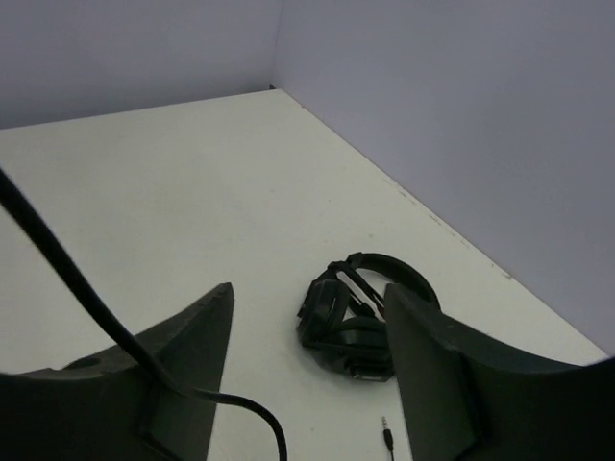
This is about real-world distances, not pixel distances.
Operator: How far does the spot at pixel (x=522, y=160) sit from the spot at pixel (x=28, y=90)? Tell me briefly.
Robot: About 31.3 inches apart.
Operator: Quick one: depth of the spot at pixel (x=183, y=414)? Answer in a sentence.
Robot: That's 3.6 inches.
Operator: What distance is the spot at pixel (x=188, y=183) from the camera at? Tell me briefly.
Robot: Close to 23.7 inches.
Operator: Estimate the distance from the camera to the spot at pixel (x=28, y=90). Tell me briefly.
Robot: Looks like 24.3 inches.
